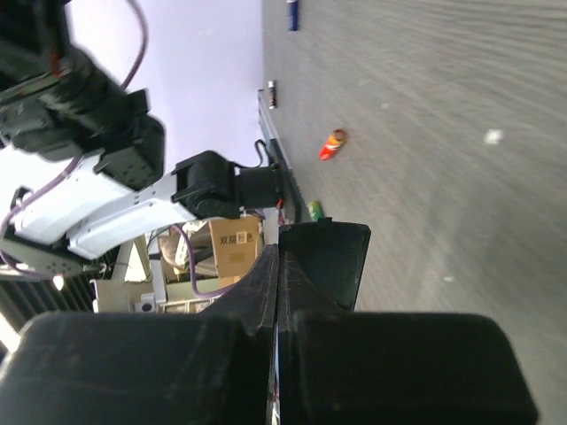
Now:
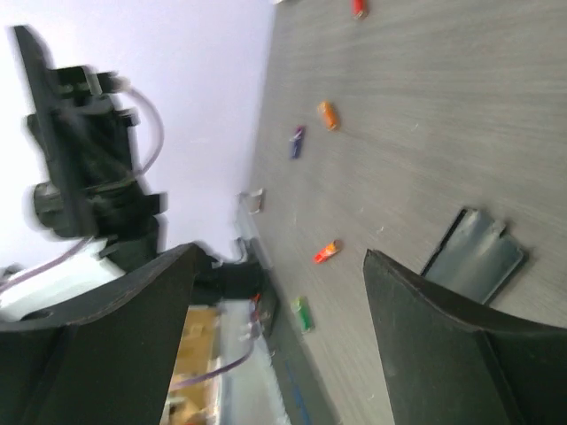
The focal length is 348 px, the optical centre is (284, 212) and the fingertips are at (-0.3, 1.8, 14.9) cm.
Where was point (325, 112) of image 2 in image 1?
out of view
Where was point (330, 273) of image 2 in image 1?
[337, 171]
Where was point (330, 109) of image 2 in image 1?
out of view
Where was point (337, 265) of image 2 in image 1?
[343, 161]
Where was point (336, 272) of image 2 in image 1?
[342, 170]
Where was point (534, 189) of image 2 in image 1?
out of view
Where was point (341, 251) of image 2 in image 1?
[345, 144]
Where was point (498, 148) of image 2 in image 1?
out of view
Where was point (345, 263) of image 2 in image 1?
[350, 158]
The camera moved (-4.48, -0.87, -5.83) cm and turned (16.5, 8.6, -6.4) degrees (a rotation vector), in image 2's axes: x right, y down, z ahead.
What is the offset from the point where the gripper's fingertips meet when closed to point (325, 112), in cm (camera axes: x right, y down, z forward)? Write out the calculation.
Same point in image 1: out of view, so can't triangulate
Depth: about 35.8 cm
Right of the camera = (x - centre x) * depth / focal length = (325 - 284) * 35.8 / 348 = 4.2 cm
Down from the camera = (y - centre y) * depth / focal length = (112 - 212) * 35.8 / 348 = -10.3 cm
From the fingertips = (right, down, depth) - fingertips = (4.2, -10.3, 35.8) - (-0.3, 1.8, 14.9) = (4.5, -12.1, 20.9) cm
If I closed now, would that point be between the fingertips? no
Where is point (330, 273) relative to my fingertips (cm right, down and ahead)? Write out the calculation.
Same point in image 1: (337, 171)
Lens distortion: small
With the camera's turn undone = (337, 171) rotated by (-16.5, -8.6, 6.4) degrees = (283, 275)
Disparity in x = 283 - 330 = -47 px
Pixels from centre = 283 - 284 = -1 px
Depth = (focal length * move right - pixels from centre * move ahead) / disparity = (348 * (-4.48) - (-1) * (-5.83)) / (-47) = (-1559.04 - 5.83) / (-47) = -1564.87 / (-47) = 33.3 cm
Right of the camera = (x - centre x) * depth / focal length = (330 - 284) * 33.3 / 348 = 4.4 cm
Down from the camera = (y - centre y) * depth / focal length = (273 - 212) * 33.3 / 348 = 5.8 cm
From the fingertips = (right, down, depth) - fingertips = (4.4, 5.8, 33.3) - (-0.3, 1.8, 14.9) = (4.7, 4.0, 18.4) cm
If I closed now, would that point be between the fingertips? no
